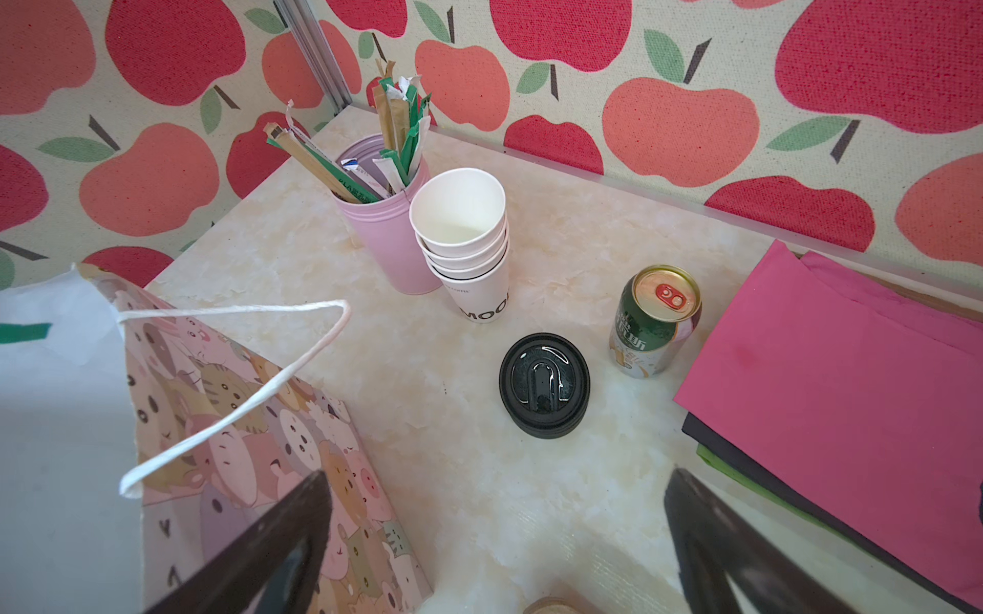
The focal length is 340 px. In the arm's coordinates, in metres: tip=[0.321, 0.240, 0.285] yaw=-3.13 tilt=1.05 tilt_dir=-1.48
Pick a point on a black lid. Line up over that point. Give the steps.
Black lid: at (544, 376)
Going straight down, the gripper lands at: (532, 518)
Gap right in the picture: about 0.021 m
Gap up in the picture: about 0.106 m
Picture right, in the arm's axes = (cos(yaw), sin(yaw)) = (cos(-3.13), sin(-3.13)) = (-1.000, -0.012)
Picture up, in the arm's axes = (-sin(yaw), cos(yaw)) = (0.012, -1.000)
Move = gap right * picture right + gap up * picture up = 0.021 * (-1.000, -0.012) + 0.106 * (0.012, -1.000) = (-0.020, -0.106) m
Goal = tip + move = (0.321, 0.240) + (-0.020, -0.106) = (0.301, 0.134) m
Distance to move = sqrt((-0.020)^2 + (-0.106)^2) = 0.108 m
Lined up to begin with (within 0.02 m)? 0.108 >= 0.02, so no
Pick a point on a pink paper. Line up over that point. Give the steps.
Pink paper: at (848, 399)
Going straight down, the gripper lands at: (532, 518)
Gap right in the picture: about 0.270 m
Gap up in the picture: about 0.074 m
Picture right, in the arm's axes = (cos(yaw), sin(yaw)) = (cos(-3.13), sin(-3.13)) = (-1.000, -0.012)
Picture up, in the arm's axes = (-sin(yaw), cos(yaw)) = (0.012, -1.000)
Move = gap right * picture right + gap up * picture up = 0.270 * (-1.000, -0.012) + 0.074 * (0.012, -1.000) = (-0.269, -0.077) m
Goal = tip + move = (0.321, 0.240) + (-0.269, -0.077) = (0.052, 0.163) m
Distance to move = sqrt((-0.269)^2 + (-0.077)^2) = 0.280 m
Lined up to begin with (within 0.02 m)? 0.280 >= 0.02, so no
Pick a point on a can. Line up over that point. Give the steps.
Can: at (660, 305)
Going straight down, the gripper lands at: (532, 518)
Gap right in the picture: about 0.121 m
Gap up in the picture: about 0.137 m
Picture right, in the arm's axes = (cos(yaw), sin(yaw)) = (cos(-3.13), sin(-3.13)) = (-1.000, -0.012)
Picture up, in the arm's axes = (-sin(yaw), cos(yaw)) = (0.012, -1.000)
Move = gap right * picture right + gap up * picture up = 0.121 * (-1.000, -0.012) + 0.137 * (0.012, -1.000) = (-0.119, -0.138) m
Goal = tip + move = (0.321, 0.240) + (-0.119, -0.138) = (0.202, 0.102) m
Distance to move = sqrt((-0.119)^2 + (-0.138)^2) = 0.182 m
Lined up to begin with (within 0.02 m)? 0.182 >= 0.02, so no
